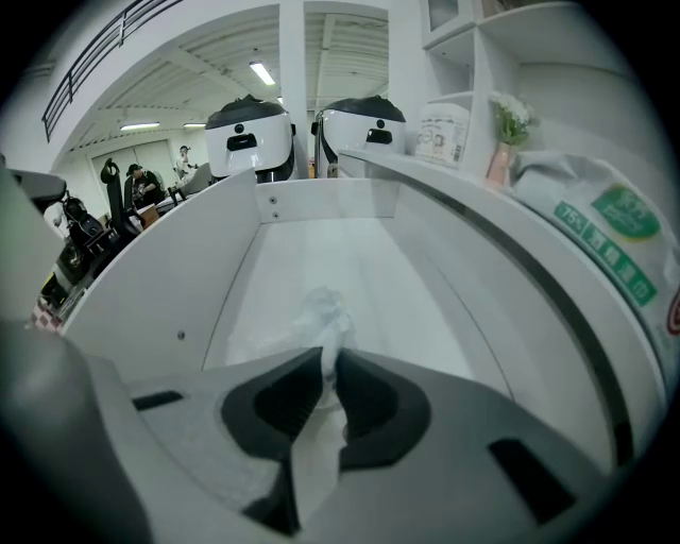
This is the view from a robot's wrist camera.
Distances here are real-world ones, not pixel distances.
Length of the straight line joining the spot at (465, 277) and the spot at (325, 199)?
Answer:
26.2 cm
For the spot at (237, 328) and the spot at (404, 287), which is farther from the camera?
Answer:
the spot at (404, 287)
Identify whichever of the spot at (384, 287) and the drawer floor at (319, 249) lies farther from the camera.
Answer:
the drawer floor at (319, 249)
